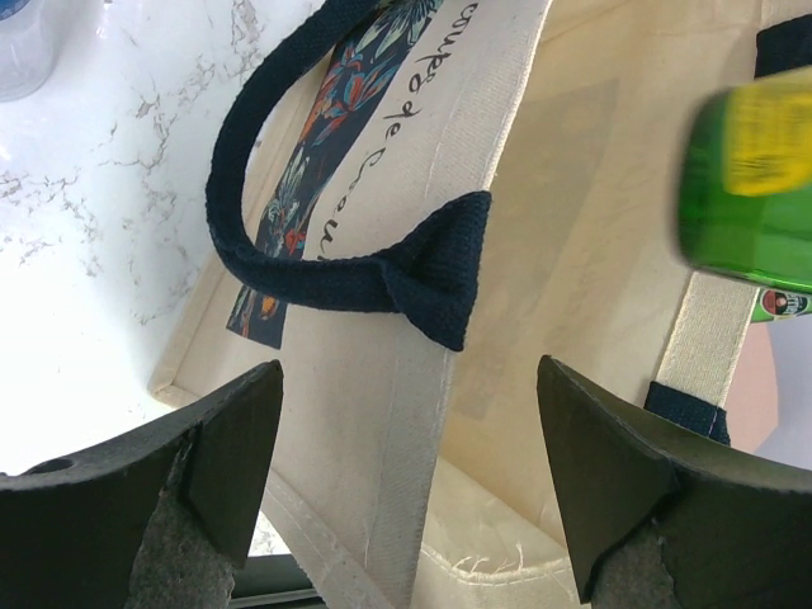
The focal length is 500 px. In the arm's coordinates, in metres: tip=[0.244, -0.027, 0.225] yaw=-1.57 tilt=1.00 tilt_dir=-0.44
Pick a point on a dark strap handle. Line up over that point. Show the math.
Dark strap handle: pixel (421, 278)
Where the gripper would land: (231, 331)
Gap right in the image ≈ -0.018 m, after correcting for the viewing angle (in raw pixels, the point is right of the landing spot)
Gap up in the image ≈ 0.026 m
Image right, in the arm's axes = (cos(yaw), sin(yaw)) = (cos(-1.57), sin(-1.57)) = (0.001, -1.000)
Image up, in the arm's axes = (-sin(yaw), cos(yaw)) = (1.000, 0.001)
Move = gap right × image right + gap up × image up = -0.018 × (0.001, -1.000) + 0.026 × (1.000, 0.001) = (0.026, 0.018) m
Goal = tip + move = (0.244, -0.027) + (0.026, 0.018) = (0.270, -0.009) m
Length of the move = √(0.026² + 0.018²) = 0.032 m
Lined up before moving (within 0.02 m)? 0.032 ≥ 0.02, so no
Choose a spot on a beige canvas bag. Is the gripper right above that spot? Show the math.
Beige canvas bag: pixel (565, 123)
Where the gripper would land: (231, 331)
Gap right in the image ≈ 0.185 m
Gap up in the image ≈ 0.137 m
Image right, in the arm's axes = (cos(yaw), sin(yaw)) = (cos(-1.57), sin(-1.57)) = (0.001, -1.000)
Image up, in the arm's axes = (-sin(yaw), cos(yaw)) = (1.000, 0.001)
Move = gap right × image right + gap up × image up = 0.185 × (0.001, -1.000) + 0.137 × (1.000, 0.001) = (0.137, -0.185) m
Goal = tip + move = (0.244, -0.027) + (0.137, -0.185) = (0.381, -0.212) m
Length of the move = √(0.137² + (-0.185)²) = 0.230 m
Lined up (within 0.02 m)? 0.230 ≥ 0.02, so no
